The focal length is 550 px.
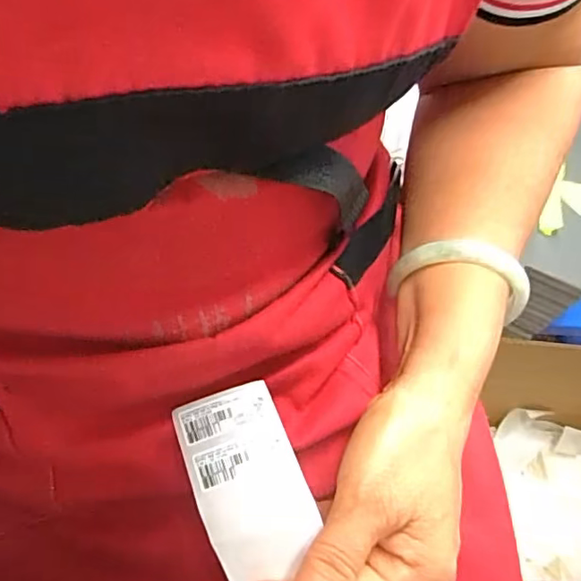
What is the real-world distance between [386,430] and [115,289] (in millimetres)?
131

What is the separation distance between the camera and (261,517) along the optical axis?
0.242 metres

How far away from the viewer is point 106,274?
0.224 metres

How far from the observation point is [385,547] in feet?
0.741

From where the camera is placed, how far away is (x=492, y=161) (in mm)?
312

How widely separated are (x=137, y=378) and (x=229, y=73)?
14.2 cm

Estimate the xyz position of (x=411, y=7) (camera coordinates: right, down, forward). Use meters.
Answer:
(0.040, -0.095, 0.203)

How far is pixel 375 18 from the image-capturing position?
196mm

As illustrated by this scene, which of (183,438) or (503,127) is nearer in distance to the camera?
(183,438)

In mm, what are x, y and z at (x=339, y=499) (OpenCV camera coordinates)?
(20, 87, 225)

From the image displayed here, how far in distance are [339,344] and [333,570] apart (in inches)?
5.39

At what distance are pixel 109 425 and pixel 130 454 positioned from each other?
0.078 feet

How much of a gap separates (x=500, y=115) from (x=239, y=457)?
22.9 cm

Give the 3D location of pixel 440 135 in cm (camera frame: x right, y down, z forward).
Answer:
(8.3, -8.6, 33.5)

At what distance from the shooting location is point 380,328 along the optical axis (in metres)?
0.350

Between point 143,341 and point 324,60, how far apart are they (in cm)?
13.6

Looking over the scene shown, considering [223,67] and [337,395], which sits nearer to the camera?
[223,67]

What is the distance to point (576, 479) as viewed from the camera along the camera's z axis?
101.9cm

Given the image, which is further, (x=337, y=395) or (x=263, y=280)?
(x=337, y=395)

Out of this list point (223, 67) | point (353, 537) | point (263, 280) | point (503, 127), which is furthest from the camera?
point (503, 127)

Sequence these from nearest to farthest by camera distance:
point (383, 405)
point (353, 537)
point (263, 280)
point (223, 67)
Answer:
point (223, 67) < point (353, 537) < point (383, 405) < point (263, 280)

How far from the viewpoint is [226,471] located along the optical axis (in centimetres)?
25.3

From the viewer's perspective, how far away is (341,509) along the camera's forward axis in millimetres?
221
